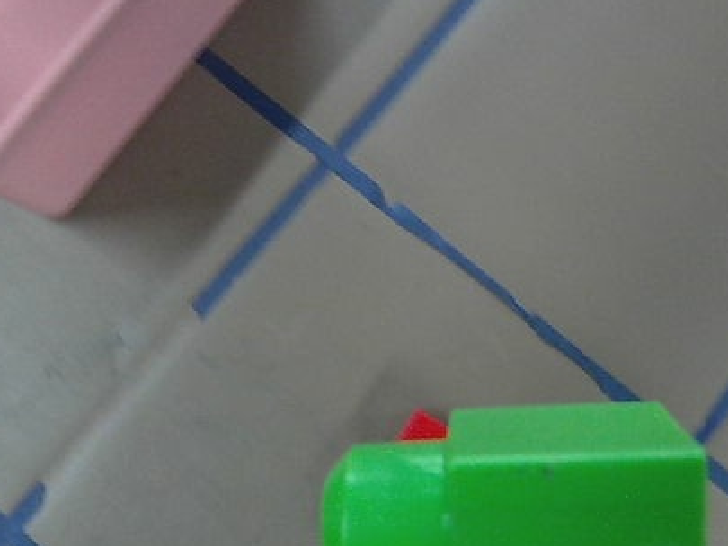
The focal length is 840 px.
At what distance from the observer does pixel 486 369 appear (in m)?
0.424

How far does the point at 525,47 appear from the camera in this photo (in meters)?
0.460

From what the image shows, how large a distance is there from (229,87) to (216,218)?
7.3 cm

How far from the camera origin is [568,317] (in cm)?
42.8

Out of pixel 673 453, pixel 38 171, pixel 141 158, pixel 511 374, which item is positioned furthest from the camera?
pixel 141 158

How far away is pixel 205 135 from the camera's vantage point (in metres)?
0.456

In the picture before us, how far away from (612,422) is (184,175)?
0.348 meters

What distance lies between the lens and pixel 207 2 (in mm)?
433

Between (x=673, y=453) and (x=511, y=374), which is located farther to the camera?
(x=511, y=374)

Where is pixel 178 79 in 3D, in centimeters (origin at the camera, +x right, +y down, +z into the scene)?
(-9.9, -10.3, 46.3)

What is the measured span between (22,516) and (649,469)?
0.370 meters

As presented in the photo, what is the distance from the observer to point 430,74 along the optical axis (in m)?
0.459

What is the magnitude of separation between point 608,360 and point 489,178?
0.115 m

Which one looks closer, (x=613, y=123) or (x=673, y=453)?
(x=673, y=453)

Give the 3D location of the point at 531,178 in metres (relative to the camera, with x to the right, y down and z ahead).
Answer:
(0.090, -0.051, 0.444)

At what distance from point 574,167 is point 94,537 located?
0.307 m

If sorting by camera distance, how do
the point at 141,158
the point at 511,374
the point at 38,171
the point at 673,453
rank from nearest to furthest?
1. the point at 673,453
2. the point at 38,171
3. the point at 511,374
4. the point at 141,158

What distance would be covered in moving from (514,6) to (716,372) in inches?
9.00

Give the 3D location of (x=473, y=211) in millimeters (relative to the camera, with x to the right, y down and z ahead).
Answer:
(58, -33, 442)

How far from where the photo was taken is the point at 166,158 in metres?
0.454

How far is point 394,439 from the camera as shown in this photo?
0.418 m

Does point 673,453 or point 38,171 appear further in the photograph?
point 38,171

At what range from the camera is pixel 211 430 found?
423 millimetres
